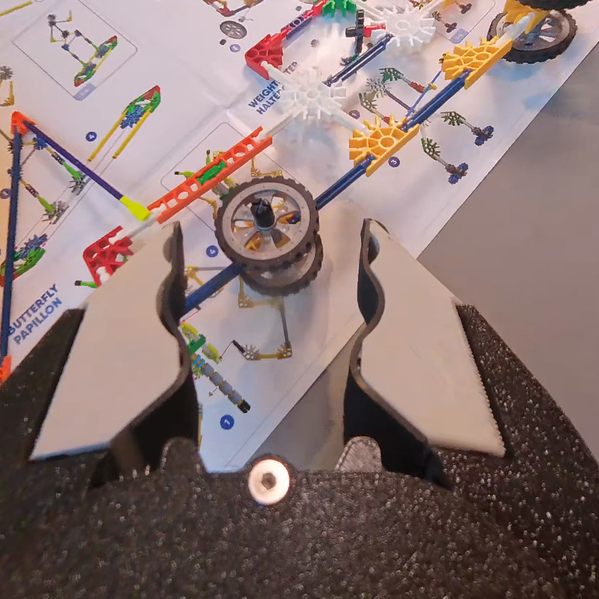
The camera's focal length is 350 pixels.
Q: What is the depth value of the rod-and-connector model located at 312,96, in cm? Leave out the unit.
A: 18.9
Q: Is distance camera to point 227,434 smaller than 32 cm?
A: yes
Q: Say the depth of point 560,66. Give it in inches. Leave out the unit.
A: 8.5
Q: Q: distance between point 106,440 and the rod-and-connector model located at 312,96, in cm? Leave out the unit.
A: 19.5
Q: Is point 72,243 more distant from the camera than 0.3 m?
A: no
